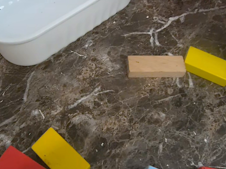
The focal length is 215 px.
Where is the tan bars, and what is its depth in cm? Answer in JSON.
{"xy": [156, 65], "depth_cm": 28.1}
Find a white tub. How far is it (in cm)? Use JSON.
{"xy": [64, 36], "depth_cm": 27.2}
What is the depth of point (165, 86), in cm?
28.3
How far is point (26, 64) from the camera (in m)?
0.276
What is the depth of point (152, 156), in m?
0.240
